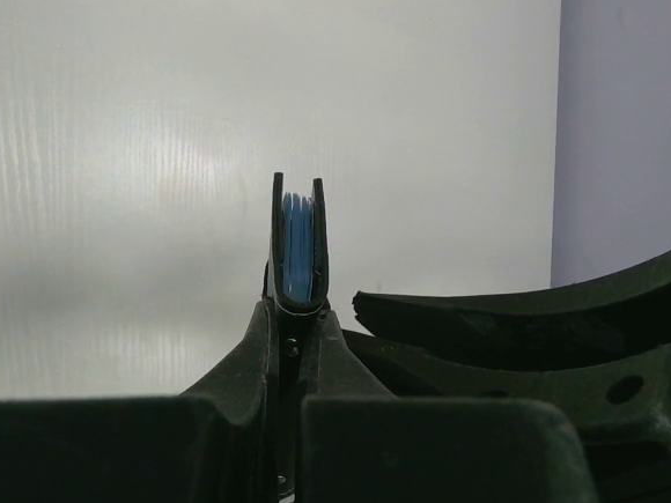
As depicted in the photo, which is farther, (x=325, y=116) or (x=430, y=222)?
(x=430, y=222)

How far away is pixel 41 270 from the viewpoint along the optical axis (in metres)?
0.275

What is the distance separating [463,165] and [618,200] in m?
0.288

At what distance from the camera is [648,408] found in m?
0.081

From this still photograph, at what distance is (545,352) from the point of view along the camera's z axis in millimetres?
141

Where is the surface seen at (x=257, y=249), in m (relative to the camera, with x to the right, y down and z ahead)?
(-0.065, -0.002, 0.374)

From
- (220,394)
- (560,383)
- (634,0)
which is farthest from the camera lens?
(634,0)

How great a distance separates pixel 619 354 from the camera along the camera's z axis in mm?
125

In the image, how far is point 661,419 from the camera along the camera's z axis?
79mm

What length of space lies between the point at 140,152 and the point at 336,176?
17.6cm

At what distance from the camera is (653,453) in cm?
8.0

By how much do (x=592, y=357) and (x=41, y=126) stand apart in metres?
0.310

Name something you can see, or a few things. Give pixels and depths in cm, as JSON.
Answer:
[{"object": "closed card holder", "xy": [297, 239], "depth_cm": 14.0}]

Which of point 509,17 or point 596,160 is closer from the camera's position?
point 509,17

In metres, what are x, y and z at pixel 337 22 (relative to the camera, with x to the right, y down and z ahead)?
(0.001, -0.209, 0.416)

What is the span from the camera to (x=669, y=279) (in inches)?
4.41

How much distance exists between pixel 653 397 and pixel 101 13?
1.137 ft

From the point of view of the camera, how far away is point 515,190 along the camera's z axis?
634mm
